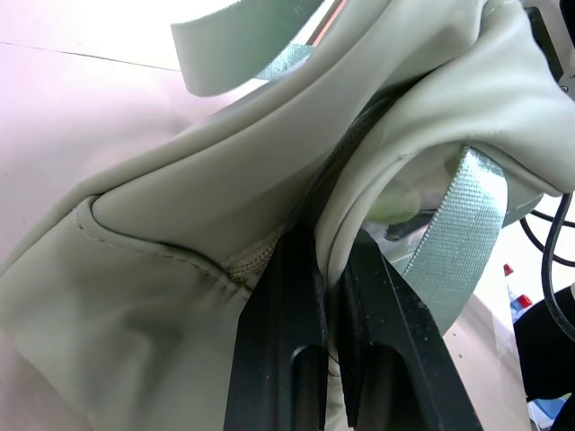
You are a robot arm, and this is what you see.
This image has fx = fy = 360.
camera range to the webbing handle at 458,237 = 8.7 centimetres
viewer distance to point 38,48 = 20.3 centimetres
distance from camera to point 100,183 = 7.2 centimetres
lens-to-point 372,275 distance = 6.6 centimetres
